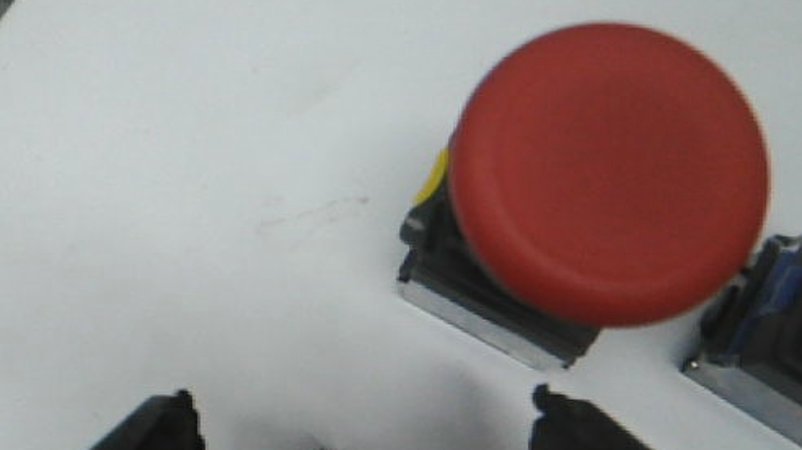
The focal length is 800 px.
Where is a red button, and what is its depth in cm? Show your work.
Location: (610, 158)
Edge pixels: (459, 124), (760, 225)
Size in pixels = sqrt((760 - 459)^2 + (225 - 124)^2) = 317 px
Physical size: about 3.8 cm
Distance from the camera = focal length * physical size / size in pixels = 800 * 3.8 / 317 = 9.6 cm
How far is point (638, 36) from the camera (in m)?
0.100
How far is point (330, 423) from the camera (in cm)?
16.3
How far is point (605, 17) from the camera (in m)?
0.182
